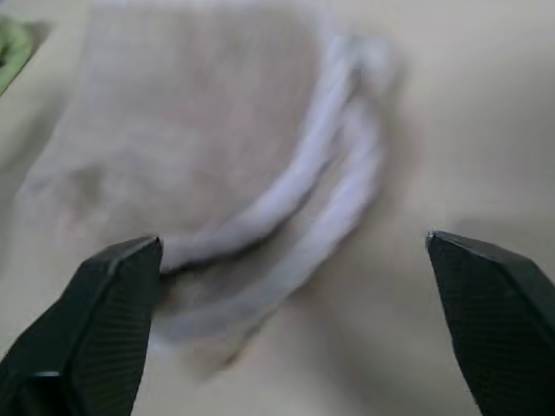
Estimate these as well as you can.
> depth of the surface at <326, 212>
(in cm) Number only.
12.3
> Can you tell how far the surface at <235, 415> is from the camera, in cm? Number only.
11.6
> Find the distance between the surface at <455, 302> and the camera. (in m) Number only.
0.086
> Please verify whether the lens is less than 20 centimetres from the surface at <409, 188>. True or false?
True
